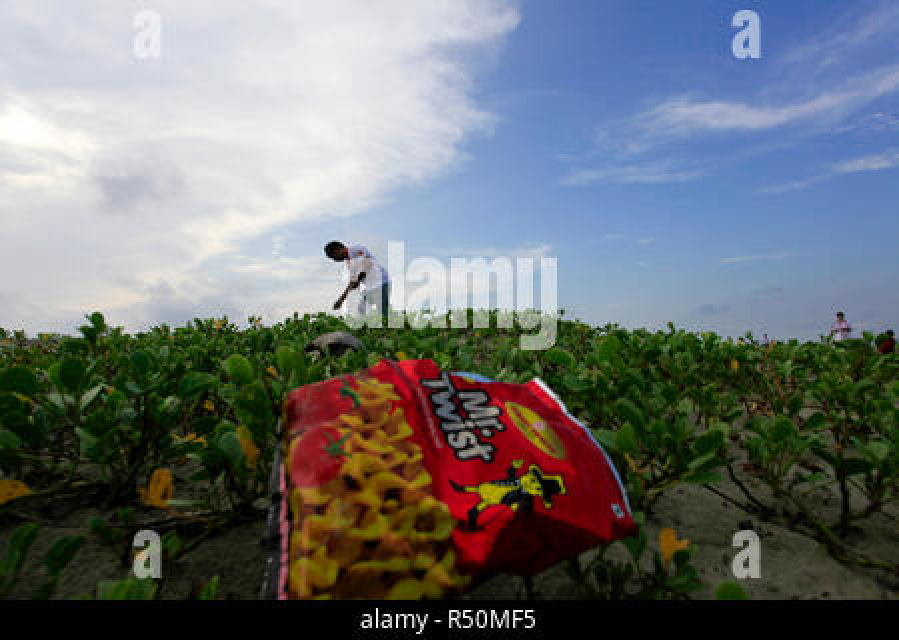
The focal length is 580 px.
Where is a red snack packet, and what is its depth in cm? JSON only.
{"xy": [434, 485], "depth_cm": 29.1}
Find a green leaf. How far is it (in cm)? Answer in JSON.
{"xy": [126, 589], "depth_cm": 25.3}
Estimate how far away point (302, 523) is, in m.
0.26
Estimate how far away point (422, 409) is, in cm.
32.3
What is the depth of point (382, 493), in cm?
28.0
